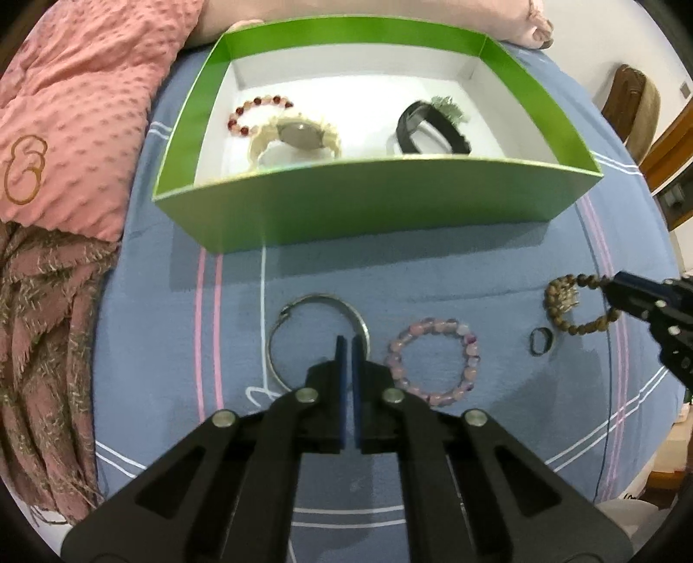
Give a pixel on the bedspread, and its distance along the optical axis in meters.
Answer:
(433, 269), 0.165 meters

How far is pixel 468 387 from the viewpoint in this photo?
142 millimetres

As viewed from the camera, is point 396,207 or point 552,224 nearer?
point 396,207

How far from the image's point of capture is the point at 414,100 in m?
0.213

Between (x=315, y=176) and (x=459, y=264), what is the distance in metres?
0.112

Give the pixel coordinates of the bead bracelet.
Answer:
(433, 362)

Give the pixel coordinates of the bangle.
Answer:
(318, 303)

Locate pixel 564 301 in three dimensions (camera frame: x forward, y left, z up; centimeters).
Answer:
(15.1, -16.5, -1.9)

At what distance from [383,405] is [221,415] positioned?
2.00 inches

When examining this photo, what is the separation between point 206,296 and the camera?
0.512 feet

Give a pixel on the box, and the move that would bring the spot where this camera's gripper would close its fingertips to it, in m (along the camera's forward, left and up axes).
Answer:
(377, 204), offset (0.004, -0.016, 0.072)

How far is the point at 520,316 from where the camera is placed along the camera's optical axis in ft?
0.511

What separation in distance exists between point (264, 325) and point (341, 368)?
0.234ft

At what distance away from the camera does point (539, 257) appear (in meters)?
0.169

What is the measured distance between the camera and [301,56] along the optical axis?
196 mm

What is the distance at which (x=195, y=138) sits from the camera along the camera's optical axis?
13.2 cm

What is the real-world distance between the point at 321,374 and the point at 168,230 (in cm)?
16.4

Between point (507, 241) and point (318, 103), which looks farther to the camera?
point (318, 103)

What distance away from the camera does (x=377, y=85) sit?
0.218m

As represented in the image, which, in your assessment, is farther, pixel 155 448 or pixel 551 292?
pixel 551 292

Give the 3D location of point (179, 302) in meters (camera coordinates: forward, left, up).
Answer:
(0.154, 0.113, -0.018)
